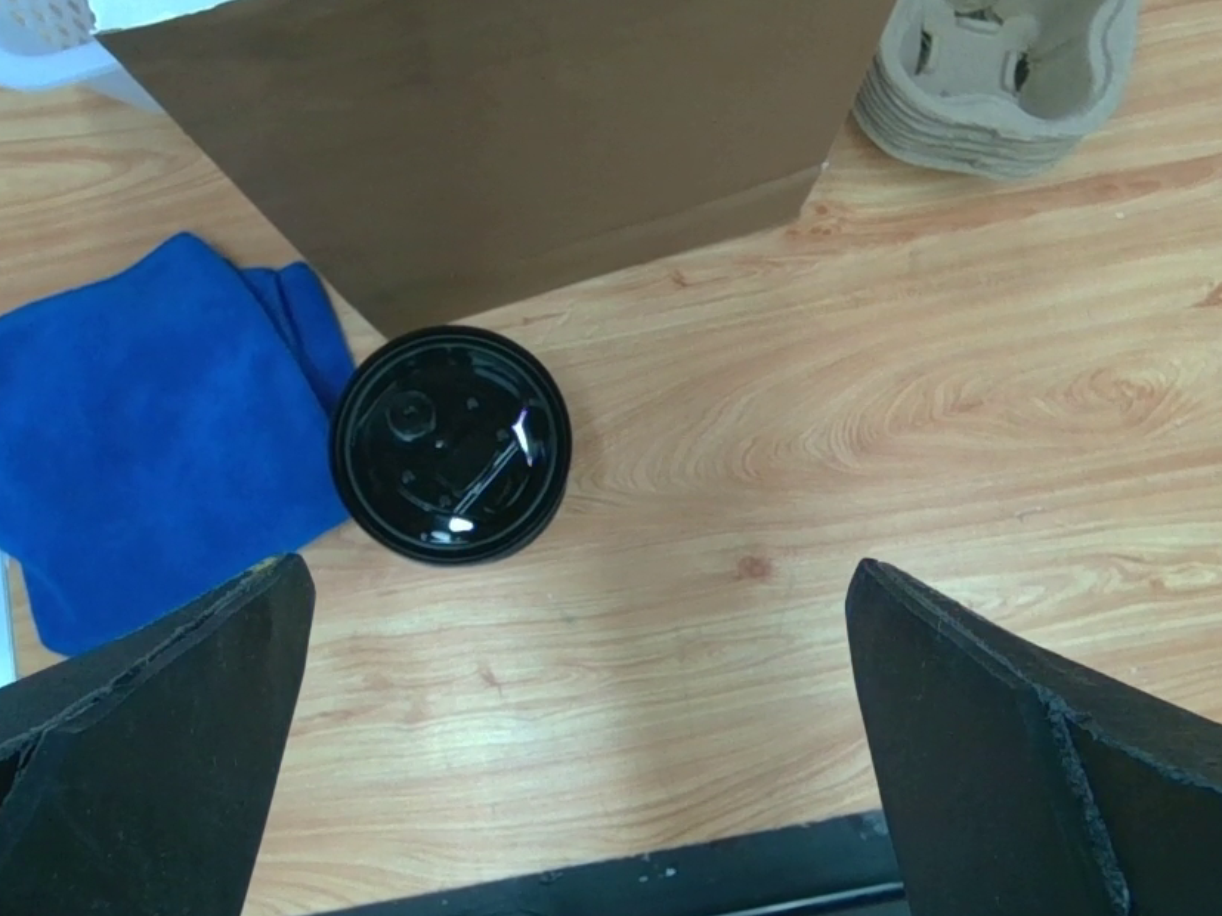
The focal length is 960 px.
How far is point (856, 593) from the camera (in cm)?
14.6
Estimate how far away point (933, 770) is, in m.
0.113
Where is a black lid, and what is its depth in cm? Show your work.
Location: (454, 412)
Endpoints: (333, 445), (571, 445)
Span in pixels = 571 − 333 = 238 px
Actual span ≈ 8.9 cm
Distance = focal length × actual span / span in pixels = 960 × 8.9 / 238 = 35.9 cm
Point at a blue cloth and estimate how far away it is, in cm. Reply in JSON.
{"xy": [126, 409], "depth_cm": 42.3}
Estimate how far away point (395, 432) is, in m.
0.366
